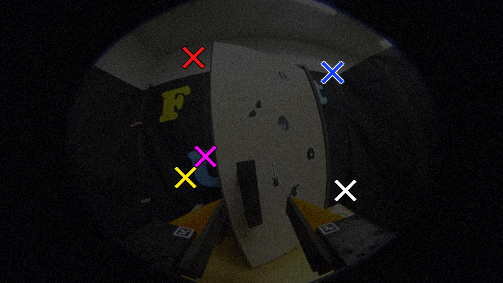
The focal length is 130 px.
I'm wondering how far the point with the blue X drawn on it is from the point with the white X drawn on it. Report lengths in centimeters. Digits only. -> 126.7
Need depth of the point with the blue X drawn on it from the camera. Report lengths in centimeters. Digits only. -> 88.8
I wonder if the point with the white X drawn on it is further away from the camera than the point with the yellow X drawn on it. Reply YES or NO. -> YES
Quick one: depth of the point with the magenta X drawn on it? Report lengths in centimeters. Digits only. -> 72.9
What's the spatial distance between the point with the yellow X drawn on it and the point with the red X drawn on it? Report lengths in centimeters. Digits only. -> 118.6
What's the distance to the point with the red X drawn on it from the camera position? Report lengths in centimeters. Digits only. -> 80.5
